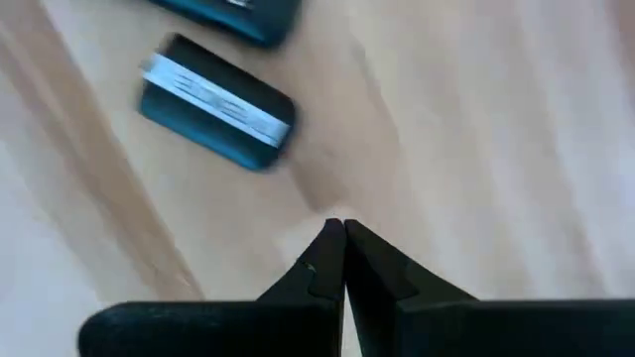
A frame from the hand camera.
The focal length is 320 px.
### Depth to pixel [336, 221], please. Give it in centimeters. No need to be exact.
10

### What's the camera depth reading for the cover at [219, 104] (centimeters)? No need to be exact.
14

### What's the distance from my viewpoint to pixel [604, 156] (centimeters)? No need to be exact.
19

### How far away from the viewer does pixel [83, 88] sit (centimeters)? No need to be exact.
14

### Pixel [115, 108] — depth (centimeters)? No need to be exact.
15

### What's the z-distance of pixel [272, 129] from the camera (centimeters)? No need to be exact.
15

